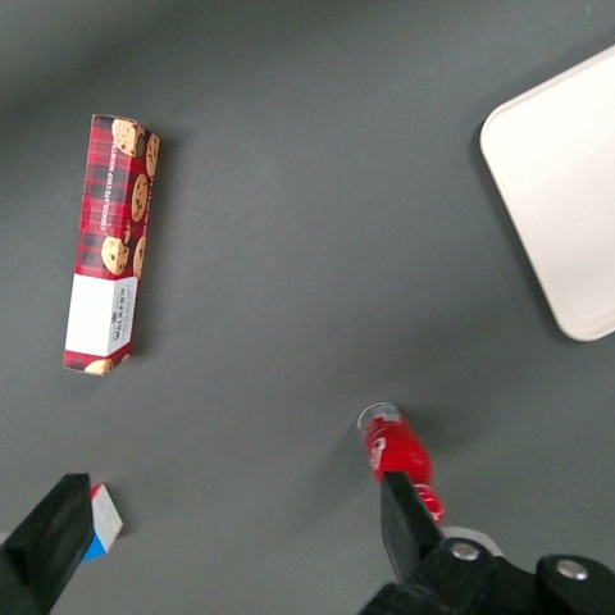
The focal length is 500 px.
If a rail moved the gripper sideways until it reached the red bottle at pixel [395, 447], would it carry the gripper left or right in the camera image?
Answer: Right.
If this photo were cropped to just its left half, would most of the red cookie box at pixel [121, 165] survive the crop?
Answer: Yes.
